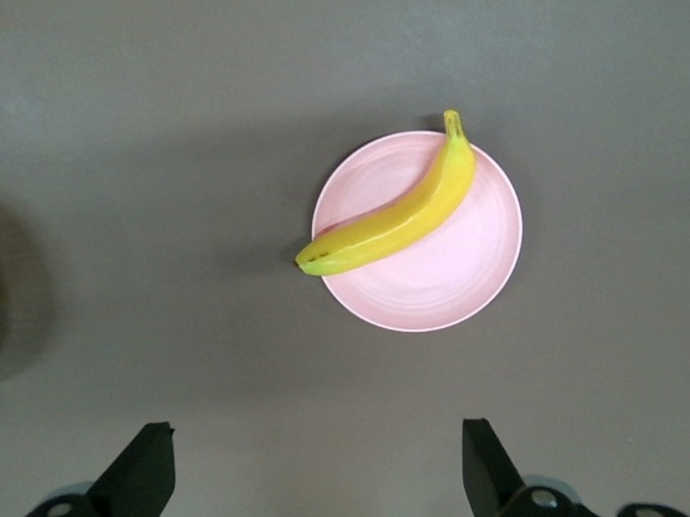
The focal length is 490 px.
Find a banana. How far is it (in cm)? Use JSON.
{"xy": [388, 229], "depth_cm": 43.9}
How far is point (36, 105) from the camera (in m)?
0.46
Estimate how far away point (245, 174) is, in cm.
47.5
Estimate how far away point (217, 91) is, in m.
0.45
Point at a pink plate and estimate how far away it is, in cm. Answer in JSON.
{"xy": [428, 287], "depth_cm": 49.5}
